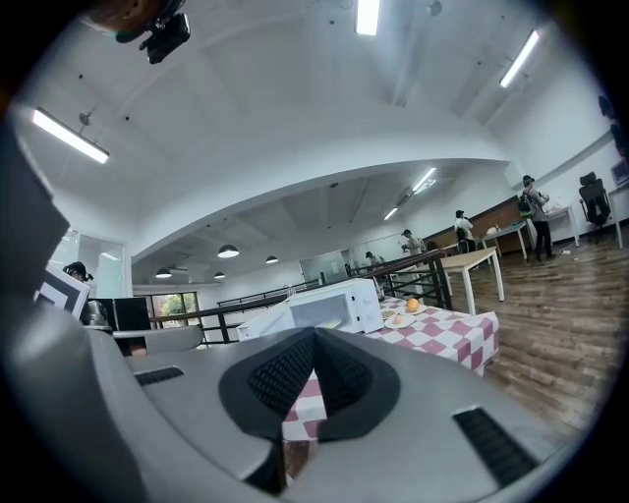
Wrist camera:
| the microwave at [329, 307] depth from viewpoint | 83 centimeters |
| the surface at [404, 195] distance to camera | 436 centimeters |
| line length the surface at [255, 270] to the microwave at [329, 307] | 474 centimeters |
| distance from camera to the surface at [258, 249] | 513 centimeters |
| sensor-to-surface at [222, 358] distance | 6 centimeters |
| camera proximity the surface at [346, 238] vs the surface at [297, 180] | The surface at [297, 180] |
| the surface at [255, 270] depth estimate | 502 centimeters |
